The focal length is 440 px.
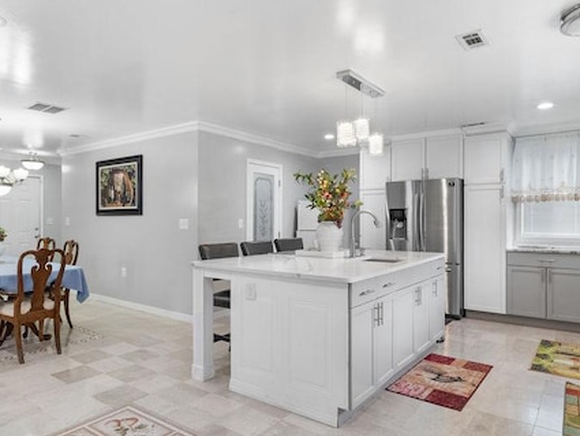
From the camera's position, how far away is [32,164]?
5.39 meters

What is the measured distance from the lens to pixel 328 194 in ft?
11.7

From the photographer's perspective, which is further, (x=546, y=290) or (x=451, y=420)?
(x=546, y=290)

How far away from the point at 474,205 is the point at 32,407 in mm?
5141

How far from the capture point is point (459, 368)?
3.74 meters

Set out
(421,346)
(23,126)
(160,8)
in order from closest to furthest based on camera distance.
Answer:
(160,8) → (421,346) → (23,126)

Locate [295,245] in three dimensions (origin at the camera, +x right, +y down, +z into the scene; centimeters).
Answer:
(4, 30, 478)

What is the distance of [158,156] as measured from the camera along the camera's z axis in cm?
543

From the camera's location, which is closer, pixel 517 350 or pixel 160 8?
pixel 160 8

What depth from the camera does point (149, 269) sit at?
5506 millimetres

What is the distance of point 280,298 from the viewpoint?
2.79 m

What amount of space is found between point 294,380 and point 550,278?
3.83 metres

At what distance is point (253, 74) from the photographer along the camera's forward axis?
11.5 feet

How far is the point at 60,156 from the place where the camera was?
7.33 metres

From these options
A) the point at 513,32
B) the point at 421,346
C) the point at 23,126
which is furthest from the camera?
the point at 23,126

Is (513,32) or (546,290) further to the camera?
(546,290)

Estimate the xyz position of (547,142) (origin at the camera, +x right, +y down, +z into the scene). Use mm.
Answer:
(3077, -904, 5751)

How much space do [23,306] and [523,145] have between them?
5975 millimetres

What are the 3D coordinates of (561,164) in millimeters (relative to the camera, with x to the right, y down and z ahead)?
(3189, -629, 5674)

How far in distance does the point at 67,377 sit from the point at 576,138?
5.98m

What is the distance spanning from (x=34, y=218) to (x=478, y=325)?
7279 mm

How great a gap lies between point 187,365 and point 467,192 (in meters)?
4.03

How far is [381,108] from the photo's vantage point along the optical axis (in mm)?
4689
